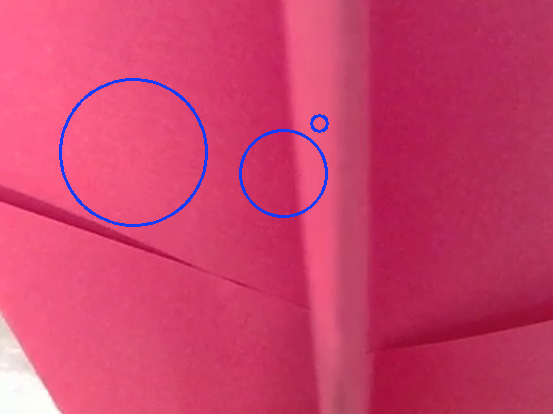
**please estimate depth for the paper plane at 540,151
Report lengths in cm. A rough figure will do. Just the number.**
8

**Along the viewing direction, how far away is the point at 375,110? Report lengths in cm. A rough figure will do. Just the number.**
8

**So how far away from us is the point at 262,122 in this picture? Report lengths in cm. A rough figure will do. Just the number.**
8

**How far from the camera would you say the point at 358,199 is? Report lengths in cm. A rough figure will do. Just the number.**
8

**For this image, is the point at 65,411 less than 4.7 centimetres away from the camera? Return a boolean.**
false

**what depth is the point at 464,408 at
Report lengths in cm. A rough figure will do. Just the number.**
8

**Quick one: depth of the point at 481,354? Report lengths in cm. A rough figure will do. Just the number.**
8

